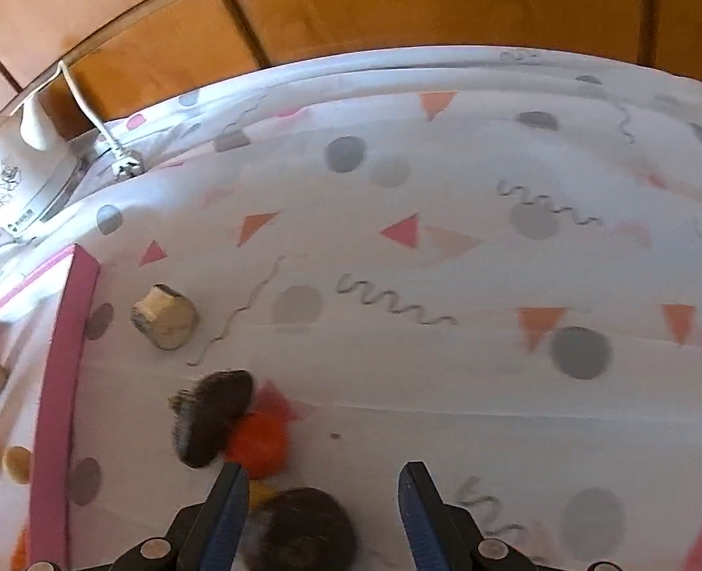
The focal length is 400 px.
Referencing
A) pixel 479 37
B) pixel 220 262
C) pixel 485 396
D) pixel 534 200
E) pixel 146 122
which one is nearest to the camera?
pixel 485 396

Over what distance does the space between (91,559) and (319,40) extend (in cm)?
47.0

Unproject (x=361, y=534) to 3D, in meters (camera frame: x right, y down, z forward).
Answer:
(0.006, 0.103, 0.145)

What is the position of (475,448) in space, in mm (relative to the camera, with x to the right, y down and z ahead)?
(55, 68, 156)

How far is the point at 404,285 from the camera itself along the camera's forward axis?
0.217 meters

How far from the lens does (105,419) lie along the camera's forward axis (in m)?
0.208

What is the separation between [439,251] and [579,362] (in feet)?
0.322

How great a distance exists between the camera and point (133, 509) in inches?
6.66

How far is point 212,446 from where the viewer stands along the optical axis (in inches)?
6.24

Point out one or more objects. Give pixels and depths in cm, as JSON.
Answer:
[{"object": "dark wrinkled round fruit", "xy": [300, 539], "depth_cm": 12.5}, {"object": "small orange fruit", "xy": [259, 443], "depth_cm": 16.2}]

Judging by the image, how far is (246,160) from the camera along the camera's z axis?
1.009 ft

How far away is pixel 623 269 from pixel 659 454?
10.2 cm

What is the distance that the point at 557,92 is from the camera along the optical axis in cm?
28.0

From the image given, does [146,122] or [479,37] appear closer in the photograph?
[479,37]

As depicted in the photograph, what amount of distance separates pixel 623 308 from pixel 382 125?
0.662 feet

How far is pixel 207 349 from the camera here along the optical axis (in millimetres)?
222

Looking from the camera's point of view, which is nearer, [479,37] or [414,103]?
[414,103]

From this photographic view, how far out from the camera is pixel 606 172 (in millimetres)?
217
